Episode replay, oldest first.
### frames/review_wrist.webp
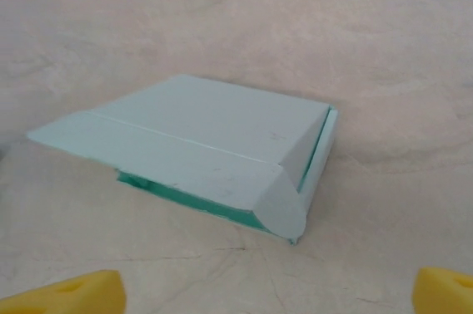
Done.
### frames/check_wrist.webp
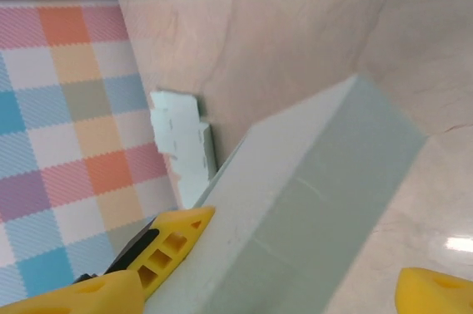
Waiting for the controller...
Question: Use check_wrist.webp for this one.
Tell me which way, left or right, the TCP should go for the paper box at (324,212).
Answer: right

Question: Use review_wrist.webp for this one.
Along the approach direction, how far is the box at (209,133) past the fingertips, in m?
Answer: 0.117 m

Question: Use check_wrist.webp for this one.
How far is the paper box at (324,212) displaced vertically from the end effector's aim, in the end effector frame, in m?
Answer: up 0.008 m

